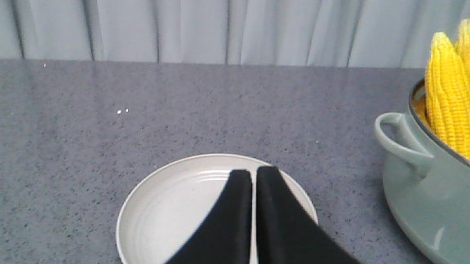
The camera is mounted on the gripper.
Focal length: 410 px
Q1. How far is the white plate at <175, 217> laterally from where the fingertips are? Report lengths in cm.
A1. left: 7.6 cm

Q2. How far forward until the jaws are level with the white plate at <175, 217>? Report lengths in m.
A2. around 0.248 m

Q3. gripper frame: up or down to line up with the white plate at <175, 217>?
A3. down

